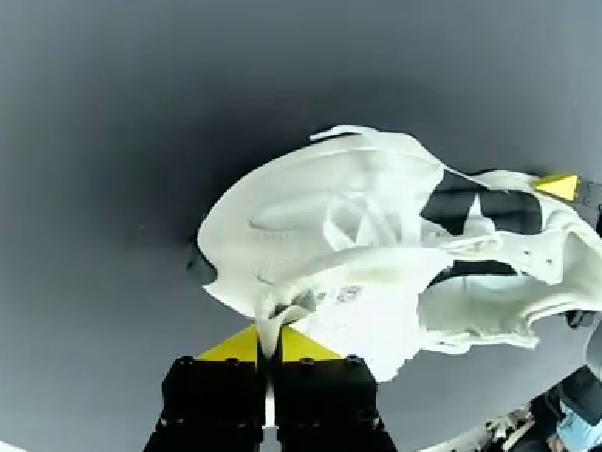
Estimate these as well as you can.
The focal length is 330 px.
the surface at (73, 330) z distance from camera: 206 mm.
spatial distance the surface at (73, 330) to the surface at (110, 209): 117 mm.
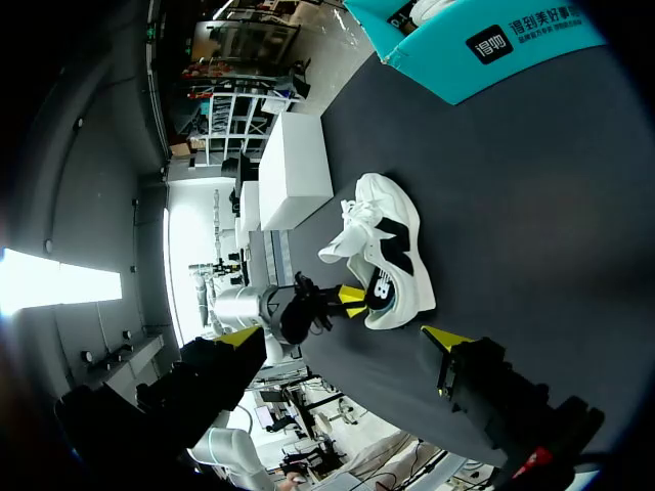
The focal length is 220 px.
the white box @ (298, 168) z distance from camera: 546 mm.
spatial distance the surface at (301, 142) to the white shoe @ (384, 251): 436 mm.
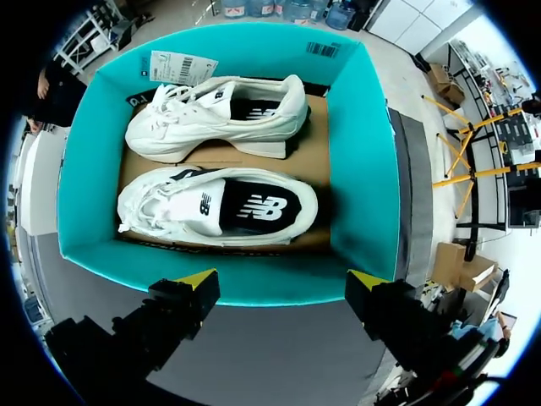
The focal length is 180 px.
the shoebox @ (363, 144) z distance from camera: 176 mm.
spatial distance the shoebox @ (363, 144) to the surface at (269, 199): 129 mm.
